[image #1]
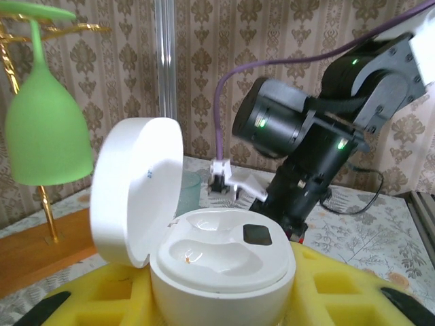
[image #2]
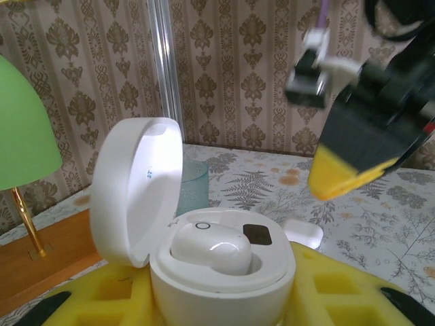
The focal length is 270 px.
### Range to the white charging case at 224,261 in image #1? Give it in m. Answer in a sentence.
The white charging case at 224,261 in image #1 has a depth from the camera of 0.066 meters.

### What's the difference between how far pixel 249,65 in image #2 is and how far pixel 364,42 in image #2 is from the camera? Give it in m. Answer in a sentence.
Relative to pixel 364,42 in image #2, pixel 249,65 in image #2 is further back by 0.124 meters.

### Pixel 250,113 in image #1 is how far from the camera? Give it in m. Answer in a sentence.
From where the picture was taken, pixel 250,113 in image #1 is about 0.248 meters away.

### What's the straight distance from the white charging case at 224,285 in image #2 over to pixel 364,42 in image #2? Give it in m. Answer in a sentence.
Measured in 3D, the distance from the white charging case at 224,285 in image #2 to pixel 364,42 in image #2 is 0.645 meters.

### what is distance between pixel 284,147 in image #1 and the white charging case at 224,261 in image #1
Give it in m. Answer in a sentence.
The distance separating pixel 284,147 in image #1 and the white charging case at 224,261 in image #1 is roughly 0.209 meters.

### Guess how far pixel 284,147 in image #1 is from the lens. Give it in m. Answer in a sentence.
Looking through the camera, pixel 284,147 in image #1 is about 0.261 meters away.

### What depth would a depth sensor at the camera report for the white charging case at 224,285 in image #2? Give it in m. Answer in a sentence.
The estimated depth of the white charging case at 224,285 in image #2 from the camera is 0.056 meters.

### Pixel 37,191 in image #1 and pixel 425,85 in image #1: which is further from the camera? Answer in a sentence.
Between pixel 37,191 in image #1 and pixel 425,85 in image #1, the object deeper in the scene is pixel 37,191 in image #1.

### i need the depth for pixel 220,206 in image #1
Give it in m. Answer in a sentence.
In camera coordinates, pixel 220,206 in image #1 has a depth of 0.578 meters.

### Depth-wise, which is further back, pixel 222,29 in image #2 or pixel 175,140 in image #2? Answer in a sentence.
Given pixel 222,29 in image #2 and pixel 175,140 in image #2, the farther one from the lens is pixel 222,29 in image #2.

